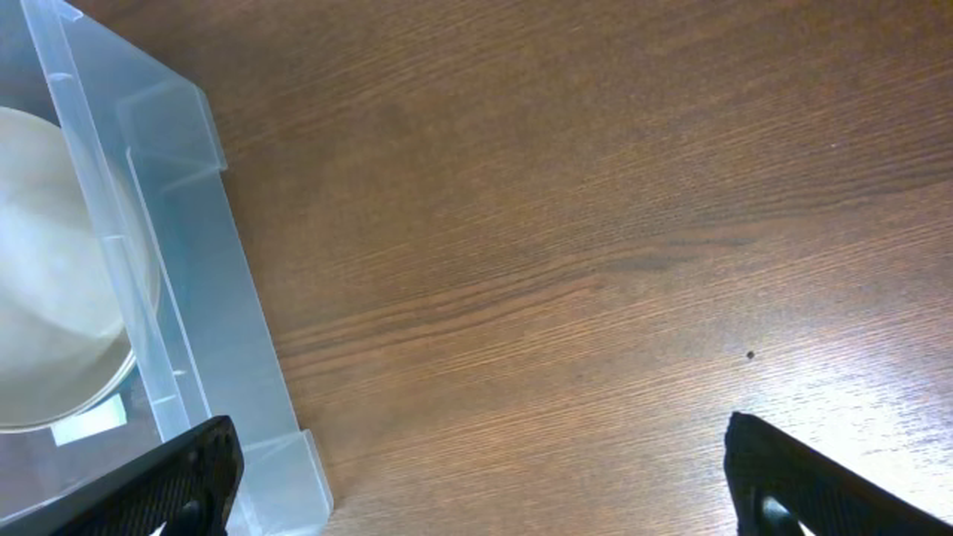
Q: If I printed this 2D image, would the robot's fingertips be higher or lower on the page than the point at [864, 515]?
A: Higher.
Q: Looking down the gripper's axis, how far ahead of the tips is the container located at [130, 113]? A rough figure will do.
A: 12 in.
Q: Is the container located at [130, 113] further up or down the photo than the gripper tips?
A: Up.
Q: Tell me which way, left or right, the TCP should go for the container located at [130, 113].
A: Left.
